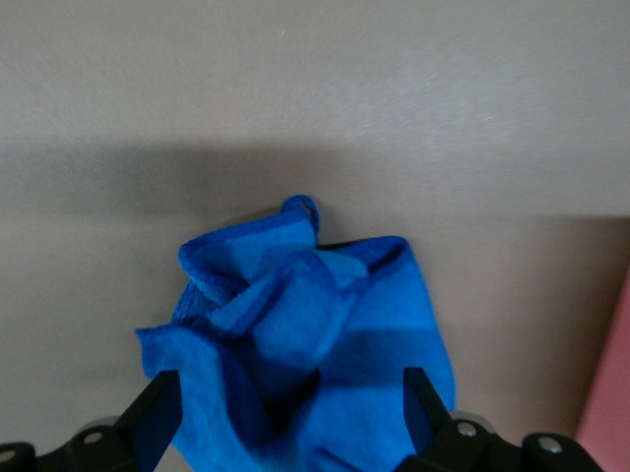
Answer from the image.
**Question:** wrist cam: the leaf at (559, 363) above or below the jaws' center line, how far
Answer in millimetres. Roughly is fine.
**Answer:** This image doesn't seem to have a leaf in it.

**Question:** Give a pixel on the wad, and its distance along the optical axis in millimetres.
**Answer:** (295, 333), 147 mm

